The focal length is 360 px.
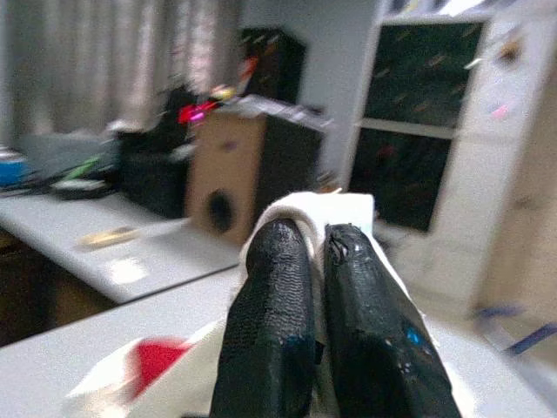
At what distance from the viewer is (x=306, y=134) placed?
90.8 cm

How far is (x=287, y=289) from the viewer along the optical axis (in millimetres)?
64

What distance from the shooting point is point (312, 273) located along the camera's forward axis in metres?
0.079

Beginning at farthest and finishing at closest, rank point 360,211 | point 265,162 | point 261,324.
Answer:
point 265,162, point 360,211, point 261,324

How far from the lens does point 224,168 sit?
0.872m

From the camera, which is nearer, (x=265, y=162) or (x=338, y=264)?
(x=338, y=264)

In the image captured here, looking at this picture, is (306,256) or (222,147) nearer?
(306,256)

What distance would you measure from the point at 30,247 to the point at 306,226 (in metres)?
0.880

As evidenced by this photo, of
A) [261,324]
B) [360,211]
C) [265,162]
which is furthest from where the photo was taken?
[265,162]

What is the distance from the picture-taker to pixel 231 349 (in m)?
0.060

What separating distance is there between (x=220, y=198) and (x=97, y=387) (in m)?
0.541

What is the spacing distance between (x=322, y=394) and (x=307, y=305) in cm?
2.0

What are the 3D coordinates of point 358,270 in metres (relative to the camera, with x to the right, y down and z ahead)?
(0.015, 0.012, 0.069)

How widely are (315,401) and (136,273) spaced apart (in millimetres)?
691

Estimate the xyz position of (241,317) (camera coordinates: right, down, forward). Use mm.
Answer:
(-7, 19, 63)

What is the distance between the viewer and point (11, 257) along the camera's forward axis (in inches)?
36.25

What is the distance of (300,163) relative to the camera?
919 mm

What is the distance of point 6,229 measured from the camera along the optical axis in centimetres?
81.2

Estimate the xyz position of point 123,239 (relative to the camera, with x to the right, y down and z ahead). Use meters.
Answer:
(-0.366, 0.068, 0.821)

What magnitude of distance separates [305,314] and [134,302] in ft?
1.984

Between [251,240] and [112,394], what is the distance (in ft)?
1.322

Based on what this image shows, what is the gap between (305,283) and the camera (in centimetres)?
6.8
